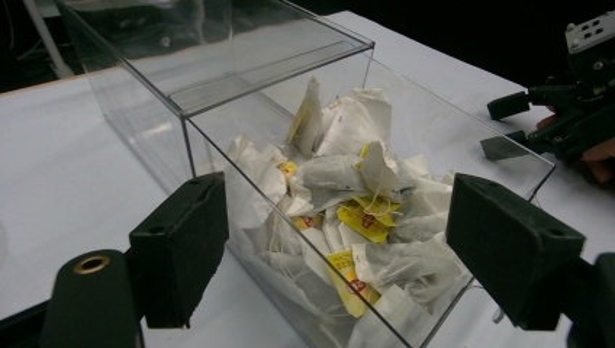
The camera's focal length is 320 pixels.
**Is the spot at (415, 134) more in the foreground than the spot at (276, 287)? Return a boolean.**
False

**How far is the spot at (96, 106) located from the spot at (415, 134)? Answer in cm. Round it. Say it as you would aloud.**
Thirty-one centimetres

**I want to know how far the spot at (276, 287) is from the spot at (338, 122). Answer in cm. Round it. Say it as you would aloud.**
Eleven centimetres

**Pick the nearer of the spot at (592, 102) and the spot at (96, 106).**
The spot at (592, 102)

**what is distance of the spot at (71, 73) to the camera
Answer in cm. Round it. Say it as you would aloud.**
One hundred forty-six centimetres

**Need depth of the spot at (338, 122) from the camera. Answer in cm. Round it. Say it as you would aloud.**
Twenty-two centimetres

